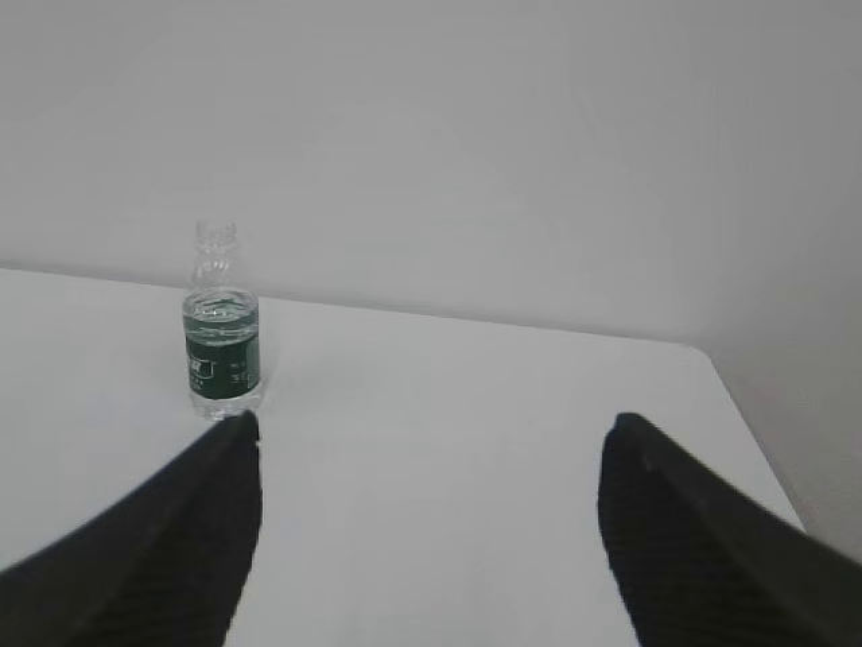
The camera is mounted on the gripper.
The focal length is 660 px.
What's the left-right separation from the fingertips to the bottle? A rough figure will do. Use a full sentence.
Centering the tool tip on the bottle calls for a sideways translation of 0.16 metres left.
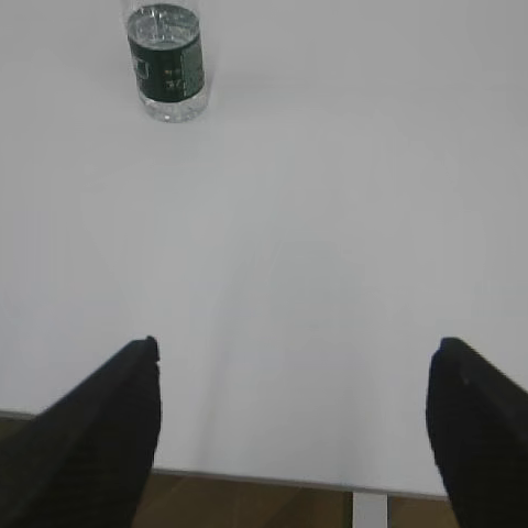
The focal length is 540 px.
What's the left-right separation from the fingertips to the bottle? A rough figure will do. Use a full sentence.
Centering the tool tip on the bottle calls for a sideways translation of 0.09 metres left.
